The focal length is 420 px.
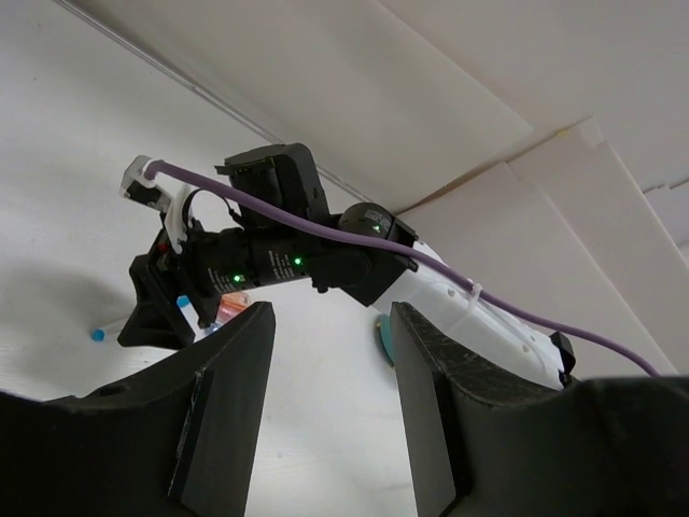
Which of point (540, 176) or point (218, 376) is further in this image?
point (540, 176)

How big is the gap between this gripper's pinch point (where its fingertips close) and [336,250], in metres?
0.19

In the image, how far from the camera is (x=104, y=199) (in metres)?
0.49

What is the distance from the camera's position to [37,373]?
366mm

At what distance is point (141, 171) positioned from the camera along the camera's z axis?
331 mm

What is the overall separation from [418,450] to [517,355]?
29.8cm

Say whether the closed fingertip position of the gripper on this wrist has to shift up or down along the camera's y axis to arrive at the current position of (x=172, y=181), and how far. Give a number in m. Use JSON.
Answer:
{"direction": "up", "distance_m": 0.085}

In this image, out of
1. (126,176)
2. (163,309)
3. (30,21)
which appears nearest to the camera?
(126,176)

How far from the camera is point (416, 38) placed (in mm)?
713

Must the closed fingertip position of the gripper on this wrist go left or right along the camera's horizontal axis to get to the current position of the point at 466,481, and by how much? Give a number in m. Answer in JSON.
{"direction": "right", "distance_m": 0.025}

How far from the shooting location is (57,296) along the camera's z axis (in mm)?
406

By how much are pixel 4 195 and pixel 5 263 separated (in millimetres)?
73

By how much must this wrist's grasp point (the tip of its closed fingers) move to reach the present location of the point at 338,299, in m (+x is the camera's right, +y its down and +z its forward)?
(-0.011, 0.049, 0.638)

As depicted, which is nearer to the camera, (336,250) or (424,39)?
(336,250)

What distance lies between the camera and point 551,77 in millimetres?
825

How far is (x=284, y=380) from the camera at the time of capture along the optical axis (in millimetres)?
594

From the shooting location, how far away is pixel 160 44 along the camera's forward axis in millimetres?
680

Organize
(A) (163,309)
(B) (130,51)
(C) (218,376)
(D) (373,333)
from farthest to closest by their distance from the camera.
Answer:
1. (D) (373,333)
2. (B) (130,51)
3. (A) (163,309)
4. (C) (218,376)

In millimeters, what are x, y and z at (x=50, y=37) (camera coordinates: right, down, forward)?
(-378, -289, 529)

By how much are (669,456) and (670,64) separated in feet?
3.58

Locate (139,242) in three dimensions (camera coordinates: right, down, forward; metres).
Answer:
(-0.251, -0.026, 0.504)

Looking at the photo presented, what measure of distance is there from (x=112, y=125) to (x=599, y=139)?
39.44 inches

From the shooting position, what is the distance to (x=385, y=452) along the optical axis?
2.311ft

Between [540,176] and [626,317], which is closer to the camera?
[626,317]

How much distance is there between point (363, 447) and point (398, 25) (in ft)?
2.25

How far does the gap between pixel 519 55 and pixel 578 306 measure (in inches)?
20.48

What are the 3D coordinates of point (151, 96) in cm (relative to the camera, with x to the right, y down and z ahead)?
(-29.4, -25.2, 62.6)
